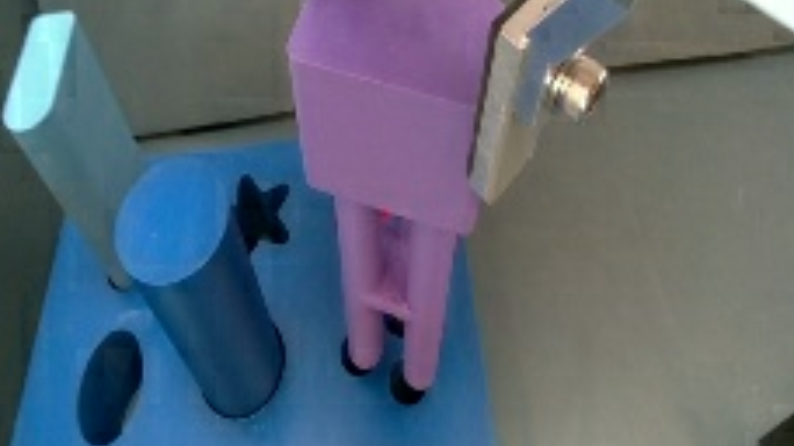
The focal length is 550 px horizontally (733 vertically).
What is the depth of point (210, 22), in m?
0.39
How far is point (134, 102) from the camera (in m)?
0.40
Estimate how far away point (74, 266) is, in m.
0.30
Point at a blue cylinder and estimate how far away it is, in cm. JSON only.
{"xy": [175, 235], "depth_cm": 18.9}
